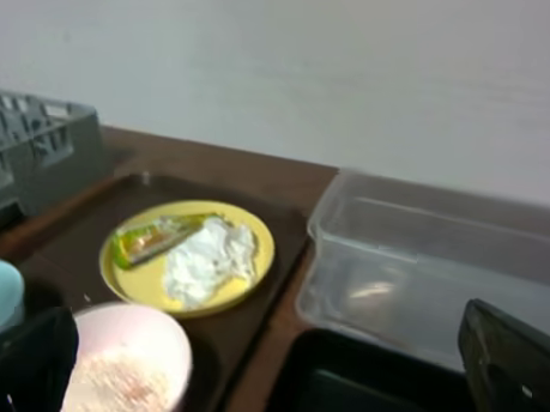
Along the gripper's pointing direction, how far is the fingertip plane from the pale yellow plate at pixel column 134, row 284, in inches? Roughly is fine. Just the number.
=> 10
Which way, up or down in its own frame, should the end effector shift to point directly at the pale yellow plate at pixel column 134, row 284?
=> down
